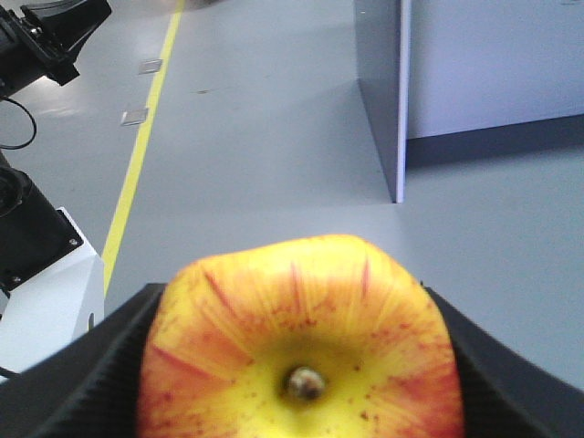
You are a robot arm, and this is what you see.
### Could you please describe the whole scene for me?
A red and yellow fruit that looks like an apple fills the lower middle of the view, close to the camera and slightly blurred. Behind it is a smooth grey floor with a yellow line running along it and a grey upright panel toward the right. Some black equipment and a white object are visible at the left edge.

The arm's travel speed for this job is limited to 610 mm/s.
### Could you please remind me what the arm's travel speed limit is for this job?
610 mm/s

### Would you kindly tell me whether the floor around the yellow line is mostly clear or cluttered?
The floor around the yellow line is mostly clear.

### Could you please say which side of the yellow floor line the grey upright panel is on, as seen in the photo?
The grey upright panel is to the right of the yellow floor line.

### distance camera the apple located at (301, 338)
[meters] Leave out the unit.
0.09

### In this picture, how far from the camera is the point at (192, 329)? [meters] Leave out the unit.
0.08

